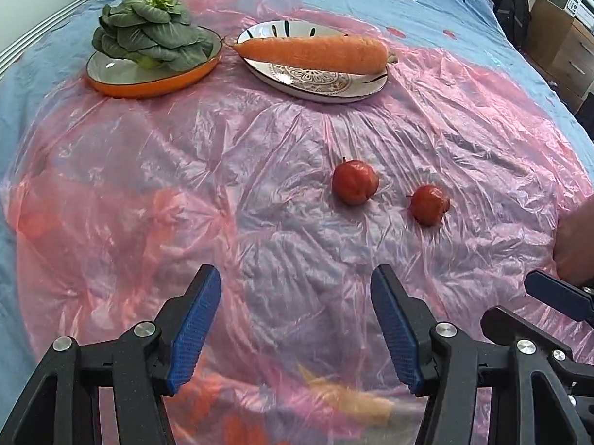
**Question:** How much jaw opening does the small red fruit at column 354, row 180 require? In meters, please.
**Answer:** I'd say 0.034 meters.

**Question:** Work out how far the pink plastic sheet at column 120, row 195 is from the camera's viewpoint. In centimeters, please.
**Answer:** Close to 18.3 centimeters.

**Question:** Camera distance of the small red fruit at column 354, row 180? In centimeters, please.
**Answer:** It's roughly 21.8 centimeters from the lens.

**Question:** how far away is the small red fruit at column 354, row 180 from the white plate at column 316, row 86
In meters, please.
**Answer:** That's roughly 0.146 meters.

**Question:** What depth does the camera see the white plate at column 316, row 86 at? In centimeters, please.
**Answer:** 31.4 centimeters, roughly.

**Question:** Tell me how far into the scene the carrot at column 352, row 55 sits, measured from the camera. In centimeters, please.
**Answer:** Around 31.7 centimeters.

